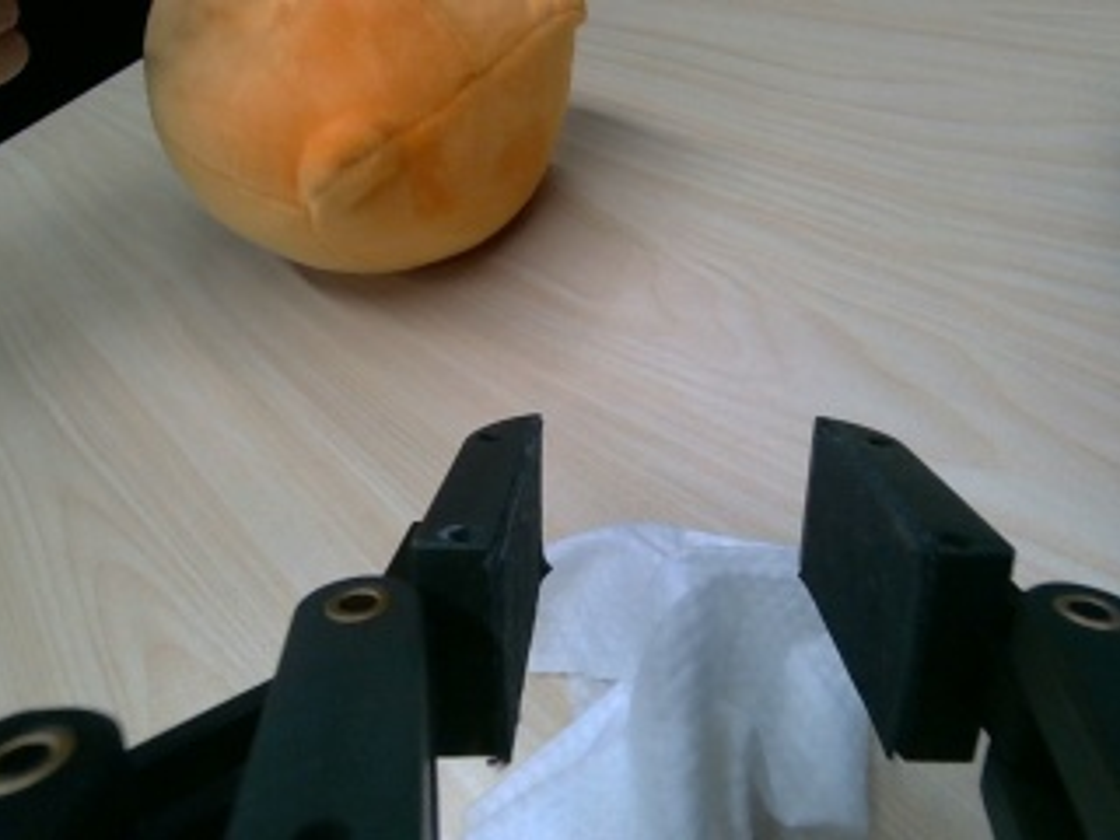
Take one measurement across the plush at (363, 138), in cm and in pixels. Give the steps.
Real size: about 12.0 cm
Edge pixels: (162, 138), (558, 138)
Apparent size = 558 - 162 = 396 px
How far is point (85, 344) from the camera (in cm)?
30.4
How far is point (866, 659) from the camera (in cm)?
8.1
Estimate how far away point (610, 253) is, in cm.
25.4
